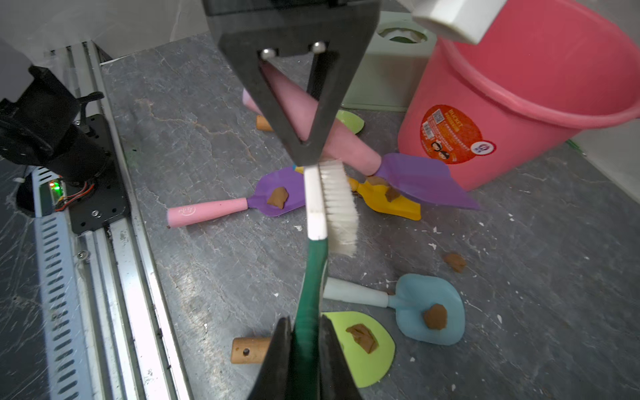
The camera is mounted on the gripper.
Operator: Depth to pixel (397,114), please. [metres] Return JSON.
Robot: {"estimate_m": 0.426}
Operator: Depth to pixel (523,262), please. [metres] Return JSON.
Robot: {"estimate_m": 0.325}
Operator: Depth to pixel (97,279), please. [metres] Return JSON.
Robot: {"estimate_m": 0.285}
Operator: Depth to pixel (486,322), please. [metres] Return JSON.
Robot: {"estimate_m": 0.291}
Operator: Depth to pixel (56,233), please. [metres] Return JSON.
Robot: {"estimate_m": 0.305}
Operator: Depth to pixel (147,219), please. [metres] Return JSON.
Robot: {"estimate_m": 0.322}
